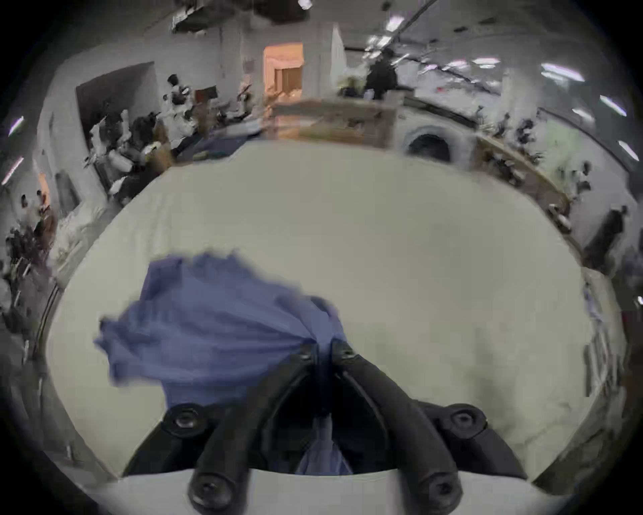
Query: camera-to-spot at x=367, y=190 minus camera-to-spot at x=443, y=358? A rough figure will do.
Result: 25cm.
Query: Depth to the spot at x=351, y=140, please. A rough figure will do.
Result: 124cm.
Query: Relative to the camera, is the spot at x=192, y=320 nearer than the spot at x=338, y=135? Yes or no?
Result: Yes.
